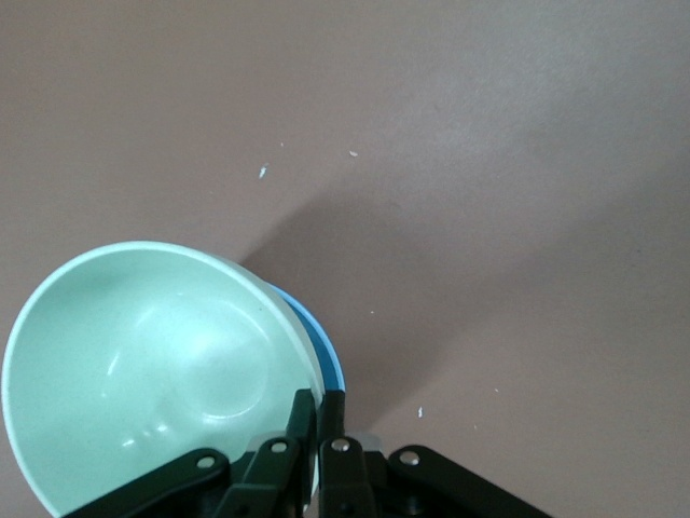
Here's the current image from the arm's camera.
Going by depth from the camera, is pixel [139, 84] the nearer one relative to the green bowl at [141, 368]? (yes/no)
no
